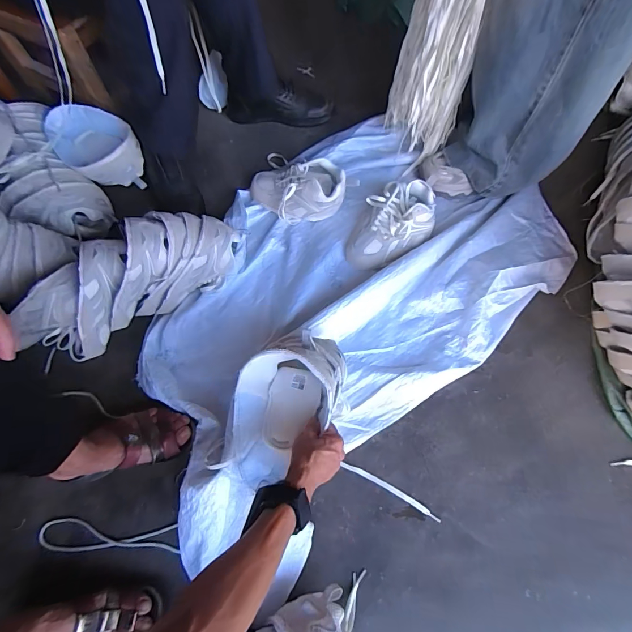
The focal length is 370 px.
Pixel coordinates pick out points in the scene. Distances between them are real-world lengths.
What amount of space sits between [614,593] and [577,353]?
41.0 cm

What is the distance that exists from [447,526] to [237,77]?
1.123 meters

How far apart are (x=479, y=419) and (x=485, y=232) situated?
41.2 cm

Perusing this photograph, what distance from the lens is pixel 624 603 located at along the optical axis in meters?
0.576

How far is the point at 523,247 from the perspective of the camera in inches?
31.58

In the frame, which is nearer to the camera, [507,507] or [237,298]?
[507,507]

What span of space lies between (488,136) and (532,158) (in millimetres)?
101

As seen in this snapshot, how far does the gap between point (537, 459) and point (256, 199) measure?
31.88 inches

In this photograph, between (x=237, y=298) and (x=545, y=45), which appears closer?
(x=545, y=45)

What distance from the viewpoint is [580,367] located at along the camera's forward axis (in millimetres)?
737

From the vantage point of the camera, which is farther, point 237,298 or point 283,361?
point 237,298

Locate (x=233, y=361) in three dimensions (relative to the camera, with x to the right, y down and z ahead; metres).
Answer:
(-0.162, 0.090, 0.733)

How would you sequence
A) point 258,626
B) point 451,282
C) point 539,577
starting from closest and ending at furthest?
point 258,626 < point 539,577 < point 451,282

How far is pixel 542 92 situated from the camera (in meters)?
0.641

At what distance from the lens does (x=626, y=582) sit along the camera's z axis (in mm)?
585

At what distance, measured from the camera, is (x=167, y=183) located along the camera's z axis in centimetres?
85.8

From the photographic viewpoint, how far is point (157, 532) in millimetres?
624

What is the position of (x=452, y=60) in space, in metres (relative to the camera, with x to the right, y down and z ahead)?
(0.252, -0.473, 0.695)

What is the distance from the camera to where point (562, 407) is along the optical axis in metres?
0.700

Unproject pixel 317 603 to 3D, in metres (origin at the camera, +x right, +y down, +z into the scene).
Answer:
(0.003, 0.419, 0.533)

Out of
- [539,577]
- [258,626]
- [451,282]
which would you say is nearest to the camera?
[258,626]

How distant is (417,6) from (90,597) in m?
1.127

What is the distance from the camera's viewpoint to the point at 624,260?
634 mm
